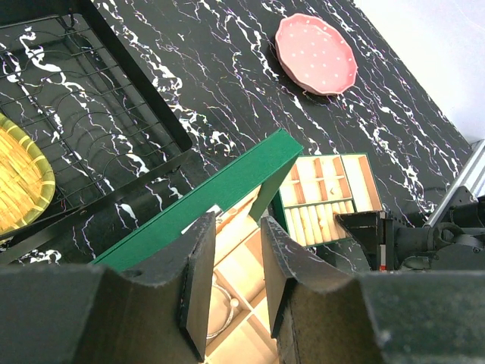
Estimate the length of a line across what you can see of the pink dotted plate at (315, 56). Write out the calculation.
Physical size ≈ 19.3 cm
Edges: (285, 18), (343, 91)
Size in pixels = sqrt((343 - 285)^2 + (91 - 18)^2) = 93 px
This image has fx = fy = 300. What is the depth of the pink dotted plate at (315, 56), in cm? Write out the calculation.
Depth = focal length * physical size / size in pixels = 300 * 19.3 / 93 = 62.3 cm
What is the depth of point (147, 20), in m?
0.505
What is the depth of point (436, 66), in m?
0.766
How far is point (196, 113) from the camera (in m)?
0.487
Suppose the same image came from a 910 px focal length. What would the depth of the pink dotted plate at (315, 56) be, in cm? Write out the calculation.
Depth = focal length * physical size / size in pixels = 910 * 19.3 / 93 = 188.8 cm
